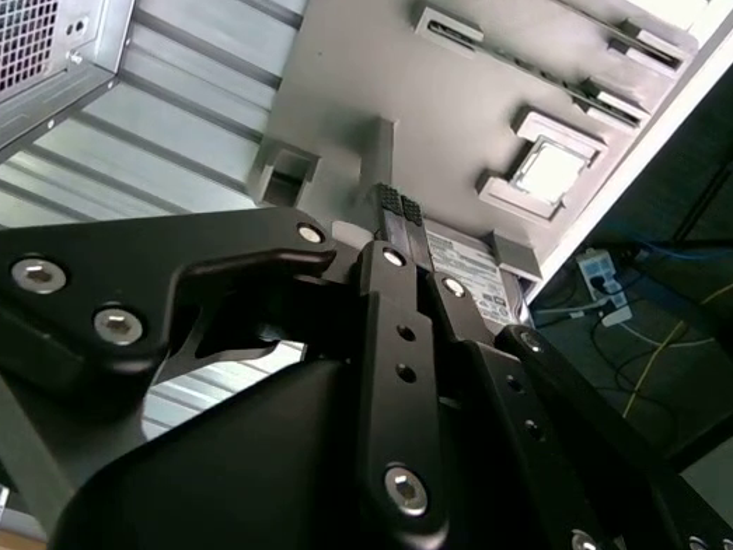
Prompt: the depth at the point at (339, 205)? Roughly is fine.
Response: around 384 millimetres

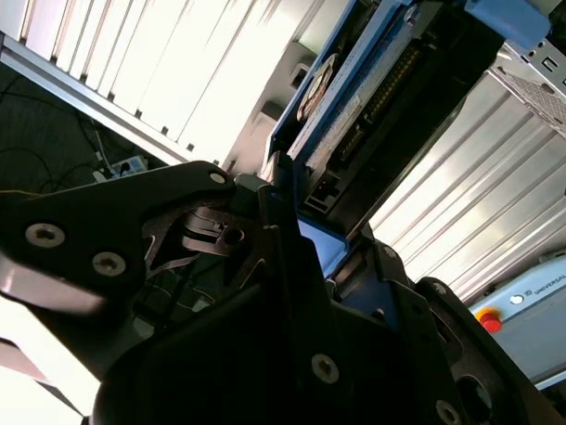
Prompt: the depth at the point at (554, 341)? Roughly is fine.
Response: around 582 millimetres

